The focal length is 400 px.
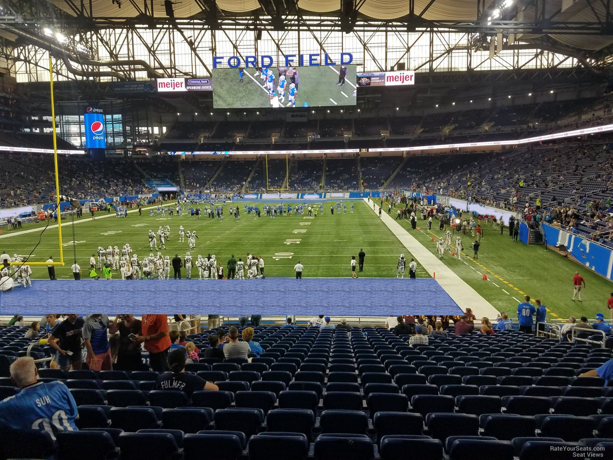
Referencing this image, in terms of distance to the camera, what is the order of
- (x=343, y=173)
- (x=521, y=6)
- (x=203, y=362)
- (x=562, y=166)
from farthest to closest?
(x=343, y=173) > (x=562, y=166) > (x=521, y=6) > (x=203, y=362)

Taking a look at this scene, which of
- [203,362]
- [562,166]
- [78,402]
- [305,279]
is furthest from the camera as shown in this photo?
[562,166]

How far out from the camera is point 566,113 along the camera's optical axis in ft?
168

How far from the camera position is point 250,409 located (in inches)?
153

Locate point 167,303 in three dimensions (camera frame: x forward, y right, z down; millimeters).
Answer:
(10320, -3581, 1891)

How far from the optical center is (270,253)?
82.1 ft

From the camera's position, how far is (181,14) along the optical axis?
39.7 metres

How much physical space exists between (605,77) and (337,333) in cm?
5478

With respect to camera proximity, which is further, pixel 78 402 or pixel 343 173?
pixel 343 173

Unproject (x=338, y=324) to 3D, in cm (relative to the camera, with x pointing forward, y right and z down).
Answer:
(1405, 113, 331)

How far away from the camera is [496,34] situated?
62.4 ft

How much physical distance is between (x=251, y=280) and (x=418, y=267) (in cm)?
1102

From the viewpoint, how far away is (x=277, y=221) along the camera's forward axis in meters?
39.3

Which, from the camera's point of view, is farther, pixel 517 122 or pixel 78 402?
pixel 517 122

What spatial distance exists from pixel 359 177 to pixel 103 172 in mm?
45899

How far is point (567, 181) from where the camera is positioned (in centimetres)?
3553

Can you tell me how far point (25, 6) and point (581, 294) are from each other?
27.3 meters

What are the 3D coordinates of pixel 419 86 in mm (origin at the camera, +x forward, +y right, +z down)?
(55156, 15567, -19853)

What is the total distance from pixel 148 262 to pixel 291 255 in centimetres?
855

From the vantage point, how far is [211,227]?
3538 cm

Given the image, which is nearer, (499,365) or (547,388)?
(547,388)

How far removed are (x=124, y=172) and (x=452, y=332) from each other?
73.0 meters

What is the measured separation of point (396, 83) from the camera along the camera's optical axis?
167 ft
